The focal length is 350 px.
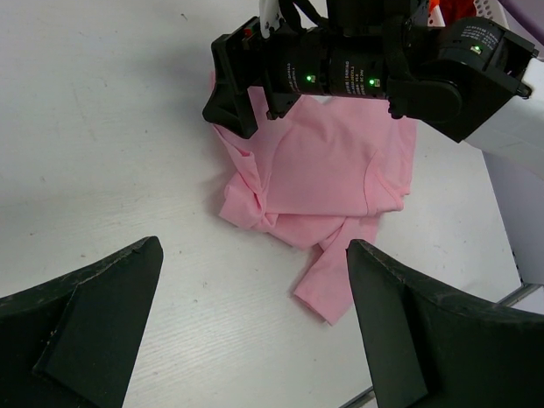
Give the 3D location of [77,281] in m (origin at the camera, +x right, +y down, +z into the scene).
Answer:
(-0.054, 0.021, 0.093)

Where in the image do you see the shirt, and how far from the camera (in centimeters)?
(328, 285), 44.2 centimeters

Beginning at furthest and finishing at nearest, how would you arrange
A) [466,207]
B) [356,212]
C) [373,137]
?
[466,207] > [373,137] > [356,212]

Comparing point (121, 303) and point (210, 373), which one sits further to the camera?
point (210, 373)

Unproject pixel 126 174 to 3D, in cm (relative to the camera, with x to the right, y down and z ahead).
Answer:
(-15.3, -3.1, 35.9)

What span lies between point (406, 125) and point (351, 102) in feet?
0.43

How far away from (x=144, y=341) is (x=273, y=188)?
21.3 cm

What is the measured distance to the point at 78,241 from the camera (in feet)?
1.07

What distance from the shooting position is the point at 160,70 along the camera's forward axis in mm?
399

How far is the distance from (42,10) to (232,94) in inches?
8.73

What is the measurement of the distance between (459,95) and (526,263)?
693 mm

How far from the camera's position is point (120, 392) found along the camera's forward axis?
110mm

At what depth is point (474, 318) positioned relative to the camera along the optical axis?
0.06m

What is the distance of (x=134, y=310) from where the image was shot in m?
0.12

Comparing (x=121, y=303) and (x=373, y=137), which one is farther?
(x=373, y=137)

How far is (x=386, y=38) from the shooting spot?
0.25 metres

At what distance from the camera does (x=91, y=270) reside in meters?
0.10

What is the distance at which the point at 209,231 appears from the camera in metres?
0.39
